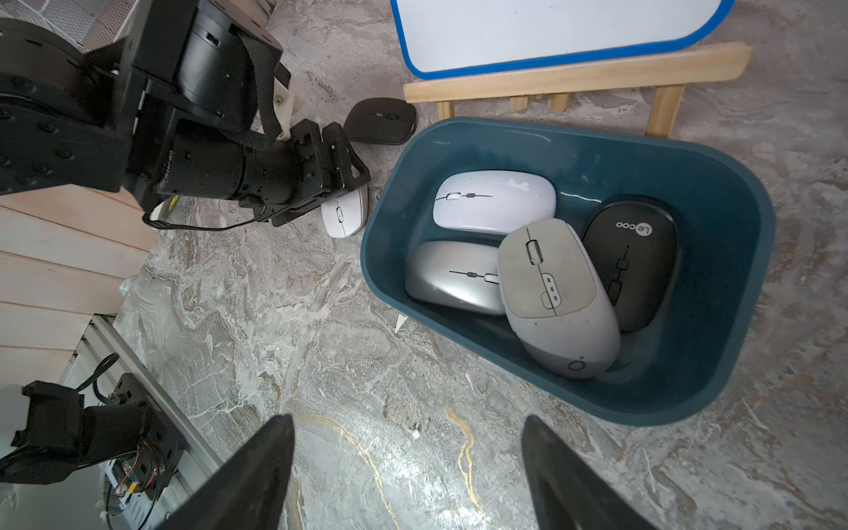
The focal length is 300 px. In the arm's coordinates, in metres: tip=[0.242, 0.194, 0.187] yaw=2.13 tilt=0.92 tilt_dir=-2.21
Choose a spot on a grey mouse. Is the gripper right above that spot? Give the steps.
Grey mouse: pixel (452, 269)
Where the gripper would land: (500, 403)
Error right in the picture ≈ -0.027 m
Error up in the picture ≈ 0.103 m
Picture right, in the arm's axes = (cos(yaw), sin(yaw)) = (cos(2.13), sin(2.13)) = (-0.531, 0.848)
Picture up, in the arm's axes = (-sin(yaw), cos(yaw)) = (-0.848, -0.531)
Move = error right × picture right + error up × picture up = -0.027 × (-0.531, 0.848) + 0.103 × (-0.848, -0.531) = (-0.073, -0.078) m
Target = tip + move = (0.242, 0.194) + (-0.073, -0.078) = (0.169, 0.116) m
Distance to move = √((-0.073)² + (-0.078)²) = 0.107 m
Lined up (within 0.02 m)? 0.107 ≥ 0.02, so no
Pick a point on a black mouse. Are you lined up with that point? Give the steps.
Black mouse: pixel (631, 232)
Where the gripper would land: (500, 403)
Error right in the picture ≈ 0.109 m
Error up in the picture ≈ 0.110 m
Picture right, in the arm's axes = (cos(yaw), sin(yaw)) = (cos(2.13), sin(2.13)) = (-0.531, 0.848)
Picture up, in the arm's axes = (-sin(yaw), cos(yaw)) = (-0.848, -0.531)
Move = error right × picture right + error up × picture up = 0.109 × (-0.531, 0.848) + 0.110 × (-0.848, -0.531) = (-0.151, 0.034) m
Target = tip + move = (0.242, 0.194) + (-0.151, 0.034) = (0.091, 0.228) m
Distance to move = √((-0.151)² + 0.034²) = 0.155 m
Lined up (within 0.02 m)? 0.155 ≥ 0.02, so no
